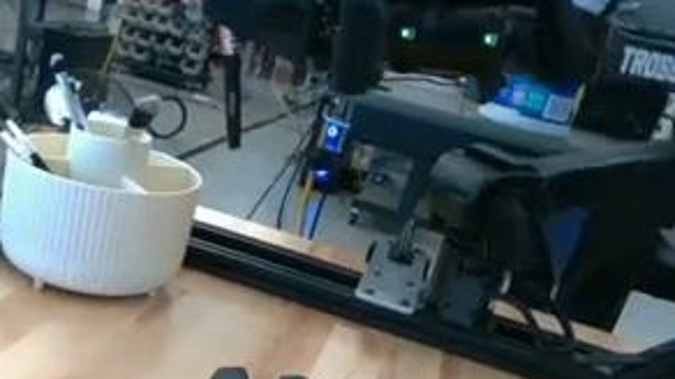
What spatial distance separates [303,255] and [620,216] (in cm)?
41.7

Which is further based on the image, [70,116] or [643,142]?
[643,142]

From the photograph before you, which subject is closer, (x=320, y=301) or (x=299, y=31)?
(x=299, y=31)

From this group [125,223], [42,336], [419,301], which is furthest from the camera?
[419,301]

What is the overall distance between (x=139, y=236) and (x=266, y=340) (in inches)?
4.76

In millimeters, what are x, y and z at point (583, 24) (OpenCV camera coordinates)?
(167, -113, 577)

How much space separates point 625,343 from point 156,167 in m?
0.475

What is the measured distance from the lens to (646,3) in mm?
1005

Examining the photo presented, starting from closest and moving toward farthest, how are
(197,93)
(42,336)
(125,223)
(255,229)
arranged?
(42,336)
(125,223)
(255,229)
(197,93)

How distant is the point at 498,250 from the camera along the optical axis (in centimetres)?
60.2

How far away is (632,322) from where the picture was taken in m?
0.949

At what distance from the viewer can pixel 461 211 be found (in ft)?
1.945

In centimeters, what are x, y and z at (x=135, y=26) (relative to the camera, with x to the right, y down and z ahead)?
(-141.6, -113.1, 518.4)

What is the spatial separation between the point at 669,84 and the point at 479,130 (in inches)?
9.87

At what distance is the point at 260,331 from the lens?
1.824 ft

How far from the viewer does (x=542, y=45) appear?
0.572m

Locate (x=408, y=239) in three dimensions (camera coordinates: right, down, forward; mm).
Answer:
(57, 44, 658)

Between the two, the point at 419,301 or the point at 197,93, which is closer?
the point at 419,301

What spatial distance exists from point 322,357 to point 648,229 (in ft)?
1.723

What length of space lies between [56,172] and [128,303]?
112mm

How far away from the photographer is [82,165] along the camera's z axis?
530 mm

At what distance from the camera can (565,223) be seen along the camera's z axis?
0.932 meters

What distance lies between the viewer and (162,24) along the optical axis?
523.9 centimetres
